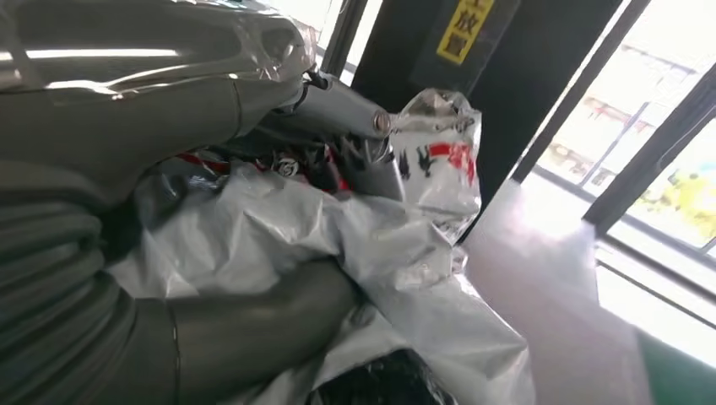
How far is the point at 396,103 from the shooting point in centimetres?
28.1
